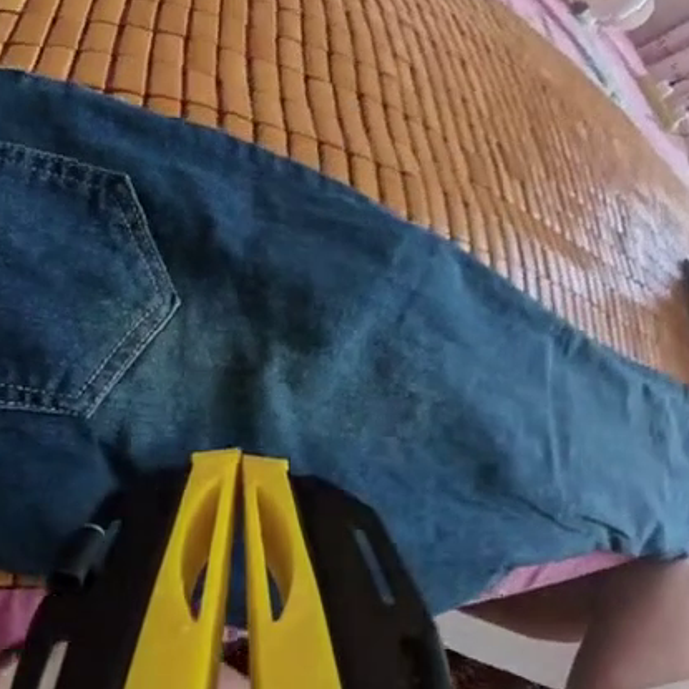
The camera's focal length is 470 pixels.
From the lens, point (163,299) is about 23.3 centimeters away.
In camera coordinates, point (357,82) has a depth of 41.4 centimeters.
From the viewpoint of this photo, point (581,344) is 46.9 centimeters away.
